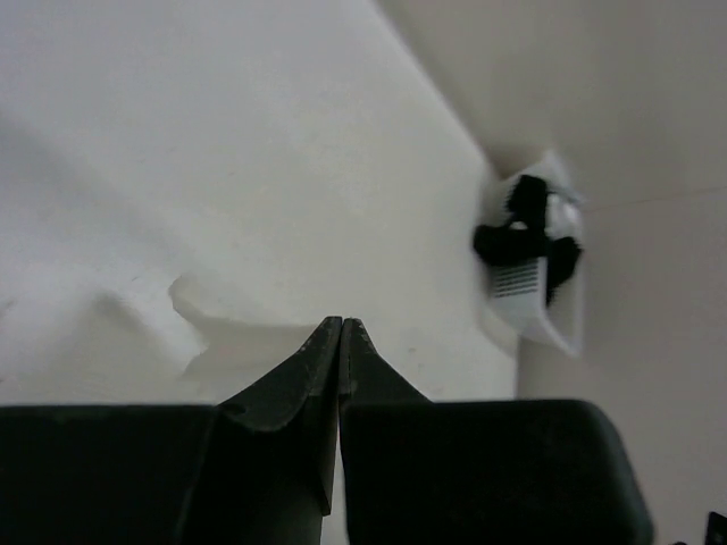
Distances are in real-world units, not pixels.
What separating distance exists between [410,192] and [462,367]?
0.288m

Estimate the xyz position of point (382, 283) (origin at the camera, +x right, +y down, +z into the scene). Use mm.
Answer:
(34, 6, 559)

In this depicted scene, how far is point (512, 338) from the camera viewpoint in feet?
2.874

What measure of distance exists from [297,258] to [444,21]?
1.438ft

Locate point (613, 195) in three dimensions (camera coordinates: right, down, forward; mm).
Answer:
(536, -172, 909)

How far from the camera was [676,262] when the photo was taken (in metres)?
0.827

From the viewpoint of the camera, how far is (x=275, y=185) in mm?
438

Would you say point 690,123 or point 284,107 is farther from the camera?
point 690,123

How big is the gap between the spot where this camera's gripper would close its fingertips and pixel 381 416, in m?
0.116

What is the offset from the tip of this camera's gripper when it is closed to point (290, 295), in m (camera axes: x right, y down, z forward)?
(-0.059, 0.000, 0.290)

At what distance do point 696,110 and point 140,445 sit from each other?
2.941ft

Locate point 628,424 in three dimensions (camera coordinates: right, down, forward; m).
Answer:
(0.483, 0.256, 0.772)

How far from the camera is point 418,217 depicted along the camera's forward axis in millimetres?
641

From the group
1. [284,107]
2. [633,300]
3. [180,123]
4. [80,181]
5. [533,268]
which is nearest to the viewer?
[80,181]

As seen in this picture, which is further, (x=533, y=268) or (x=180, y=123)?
(x=533, y=268)

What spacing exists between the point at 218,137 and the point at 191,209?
74mm

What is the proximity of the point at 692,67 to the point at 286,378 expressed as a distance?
0.790 m

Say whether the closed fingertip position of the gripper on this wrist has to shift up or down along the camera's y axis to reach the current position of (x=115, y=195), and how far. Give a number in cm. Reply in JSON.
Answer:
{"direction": "up", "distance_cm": 7.7}

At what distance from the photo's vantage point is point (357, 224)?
1.741 ft

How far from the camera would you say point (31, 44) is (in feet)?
0.945

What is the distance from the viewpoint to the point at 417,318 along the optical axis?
24.17 inches

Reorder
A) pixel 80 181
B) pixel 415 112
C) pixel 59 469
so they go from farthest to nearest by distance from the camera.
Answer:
pixel 415 112, pixel 80 181, pixel 59 469

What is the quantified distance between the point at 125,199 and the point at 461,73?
583 mm

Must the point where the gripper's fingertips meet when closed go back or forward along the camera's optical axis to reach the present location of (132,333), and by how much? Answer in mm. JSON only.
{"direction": "forward", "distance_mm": 171}

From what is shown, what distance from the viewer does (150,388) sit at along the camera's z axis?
0.327 m

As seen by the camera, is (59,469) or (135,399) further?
(135,399)

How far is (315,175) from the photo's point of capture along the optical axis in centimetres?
48.3
